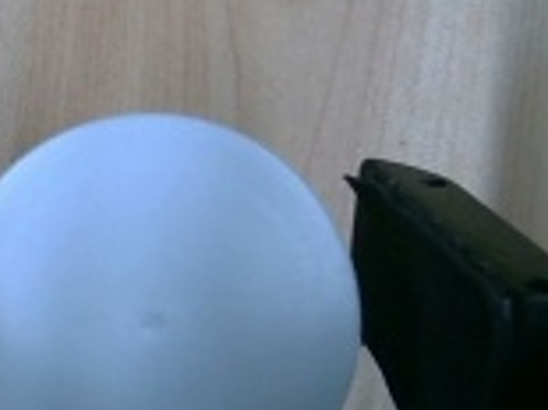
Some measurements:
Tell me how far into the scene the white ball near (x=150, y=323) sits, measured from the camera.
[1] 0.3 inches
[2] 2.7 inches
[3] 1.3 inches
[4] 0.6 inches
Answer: 2
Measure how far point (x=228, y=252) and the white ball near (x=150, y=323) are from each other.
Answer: 0.4 inches.
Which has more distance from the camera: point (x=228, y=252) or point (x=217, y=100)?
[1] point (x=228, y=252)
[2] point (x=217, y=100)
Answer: 2
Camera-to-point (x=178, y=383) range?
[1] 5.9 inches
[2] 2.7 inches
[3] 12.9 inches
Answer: 2
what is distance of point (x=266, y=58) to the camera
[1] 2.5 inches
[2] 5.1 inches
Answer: 2
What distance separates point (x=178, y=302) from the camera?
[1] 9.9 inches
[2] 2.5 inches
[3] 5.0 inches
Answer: 2
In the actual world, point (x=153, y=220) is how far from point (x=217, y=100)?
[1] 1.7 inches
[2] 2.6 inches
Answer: 2
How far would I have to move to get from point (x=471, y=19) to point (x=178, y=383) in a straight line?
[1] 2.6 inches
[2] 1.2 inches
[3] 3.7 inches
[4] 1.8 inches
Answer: 3
